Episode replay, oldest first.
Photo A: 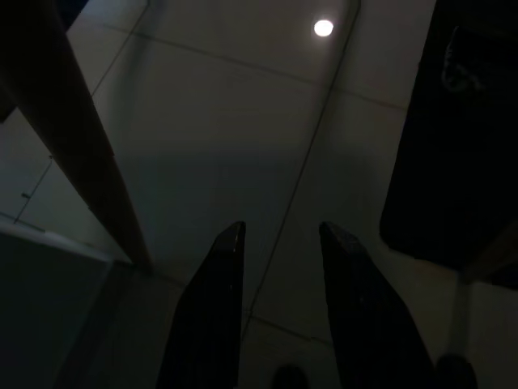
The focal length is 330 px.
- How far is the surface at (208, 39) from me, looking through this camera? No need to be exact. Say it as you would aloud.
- eighty-nine centimetres
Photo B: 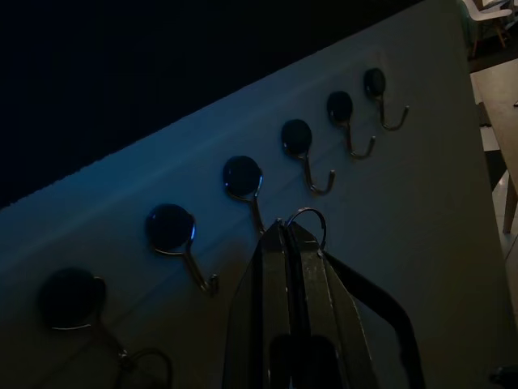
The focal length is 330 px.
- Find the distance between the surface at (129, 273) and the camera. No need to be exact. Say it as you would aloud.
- twelve centimetres
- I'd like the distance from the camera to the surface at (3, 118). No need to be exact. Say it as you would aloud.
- ten centimetres
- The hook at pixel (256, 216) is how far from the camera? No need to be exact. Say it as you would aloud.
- sixteen centimetres
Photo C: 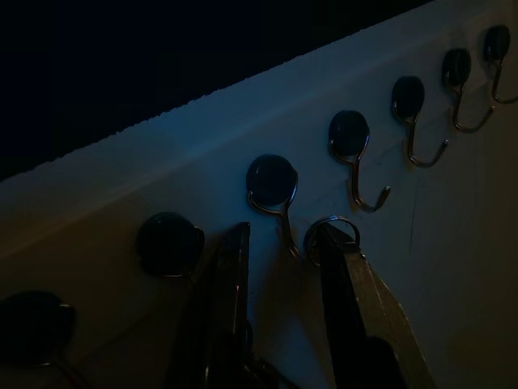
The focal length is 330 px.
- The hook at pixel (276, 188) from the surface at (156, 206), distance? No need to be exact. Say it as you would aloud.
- four centimetres
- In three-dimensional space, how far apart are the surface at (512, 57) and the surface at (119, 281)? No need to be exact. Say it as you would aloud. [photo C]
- twenty-five centimetres
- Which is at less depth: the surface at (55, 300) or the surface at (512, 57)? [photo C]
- the surface at (55, 300)
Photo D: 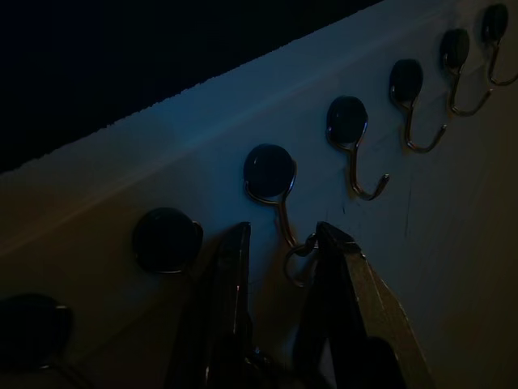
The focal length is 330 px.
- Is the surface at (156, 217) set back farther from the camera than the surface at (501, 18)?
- no
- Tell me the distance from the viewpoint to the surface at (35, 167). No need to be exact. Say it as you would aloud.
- eight centimetres
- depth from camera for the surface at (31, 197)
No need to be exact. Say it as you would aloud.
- eight centimetres
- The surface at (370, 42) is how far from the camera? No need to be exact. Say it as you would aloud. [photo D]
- thirteen centimetres
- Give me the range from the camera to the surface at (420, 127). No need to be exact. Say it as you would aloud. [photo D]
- sixteen centimetres
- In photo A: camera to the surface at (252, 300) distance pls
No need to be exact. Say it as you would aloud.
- sixty-eight centimetres
